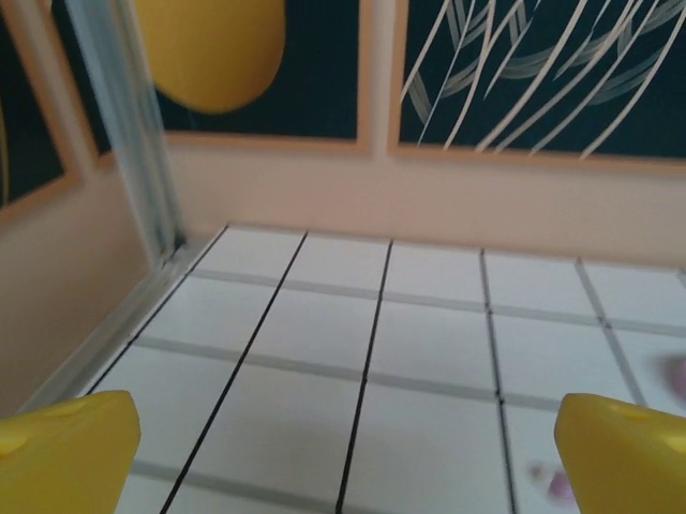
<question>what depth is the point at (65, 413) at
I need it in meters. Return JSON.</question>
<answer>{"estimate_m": 0.079}</answer>
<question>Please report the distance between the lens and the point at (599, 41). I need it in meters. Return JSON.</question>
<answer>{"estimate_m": 0.351}</answer>
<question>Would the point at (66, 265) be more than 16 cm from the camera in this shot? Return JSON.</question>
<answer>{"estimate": true}</answer>
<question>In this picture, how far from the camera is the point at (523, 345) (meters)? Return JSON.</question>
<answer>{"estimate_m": 0.352}</answer>
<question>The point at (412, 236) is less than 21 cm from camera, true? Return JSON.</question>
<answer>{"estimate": false}</answer>
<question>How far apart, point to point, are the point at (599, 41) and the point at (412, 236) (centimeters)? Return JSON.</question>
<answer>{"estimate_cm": 24.5}</answer>
